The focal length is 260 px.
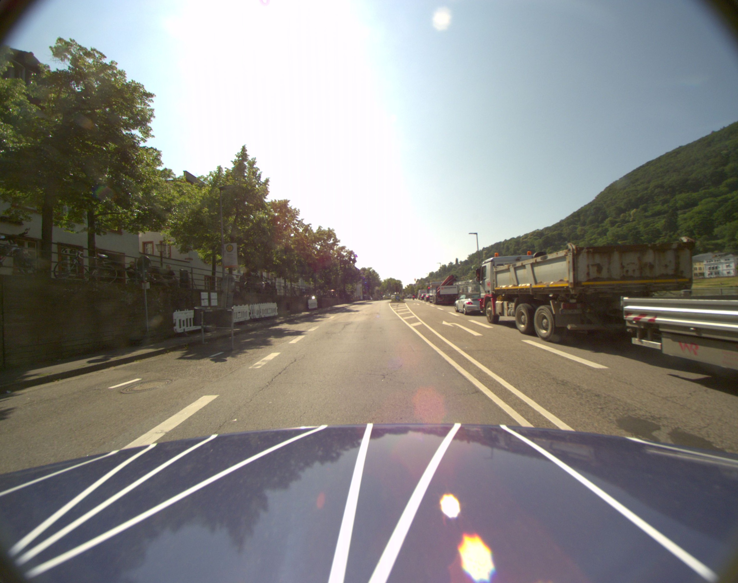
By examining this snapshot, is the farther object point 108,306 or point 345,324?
point 345,324

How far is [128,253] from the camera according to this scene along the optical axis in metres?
21.4

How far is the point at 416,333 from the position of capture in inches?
421

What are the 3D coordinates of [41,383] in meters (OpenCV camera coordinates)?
(-6.74, 1.81, 5.31)

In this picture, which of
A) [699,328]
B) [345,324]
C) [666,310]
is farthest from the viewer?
[345,324]

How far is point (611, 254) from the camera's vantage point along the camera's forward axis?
604 centimetres

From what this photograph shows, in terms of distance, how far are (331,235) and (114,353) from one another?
25.5 m

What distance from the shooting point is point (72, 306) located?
7300 mm

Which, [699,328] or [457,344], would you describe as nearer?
[699,328]

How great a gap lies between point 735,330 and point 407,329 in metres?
9.31

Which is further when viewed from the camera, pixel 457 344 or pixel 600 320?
pixel 457 344

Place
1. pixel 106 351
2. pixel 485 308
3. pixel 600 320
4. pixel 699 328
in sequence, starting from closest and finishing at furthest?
pixel 699 328 → pixel 600 320 → pixel 106 351 → pixel 485 308

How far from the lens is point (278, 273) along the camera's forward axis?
31320 mm

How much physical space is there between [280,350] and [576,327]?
27.8 feet

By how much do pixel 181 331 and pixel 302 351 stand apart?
5884mm

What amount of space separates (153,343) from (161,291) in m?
2.15

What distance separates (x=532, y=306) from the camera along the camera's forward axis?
30.5 ft

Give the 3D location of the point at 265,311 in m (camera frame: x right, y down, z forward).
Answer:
(-6.72, 1.13, 16.64)

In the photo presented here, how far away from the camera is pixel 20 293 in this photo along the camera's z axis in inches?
249

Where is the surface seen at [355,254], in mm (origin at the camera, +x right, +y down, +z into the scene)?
(-2765, -7221, 47611)

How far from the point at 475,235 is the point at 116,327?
26.4 metres

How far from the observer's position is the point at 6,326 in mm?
6080

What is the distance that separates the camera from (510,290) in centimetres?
983
